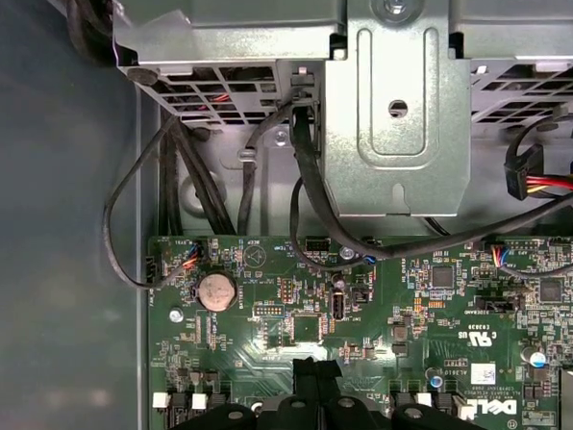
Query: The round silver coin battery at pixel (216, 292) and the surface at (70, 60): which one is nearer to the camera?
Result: Going with the surface at (70, 60).
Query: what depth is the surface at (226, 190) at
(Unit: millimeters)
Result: Roughly 228 millimeters.
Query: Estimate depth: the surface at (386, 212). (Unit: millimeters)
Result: Roughly 126 millimeters from the viewpoint.
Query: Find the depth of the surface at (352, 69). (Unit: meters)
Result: About 0.127 meters from the camera.
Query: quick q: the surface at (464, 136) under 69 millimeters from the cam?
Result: no
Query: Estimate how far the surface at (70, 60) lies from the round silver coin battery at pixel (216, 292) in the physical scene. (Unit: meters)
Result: approx 0.125 meters
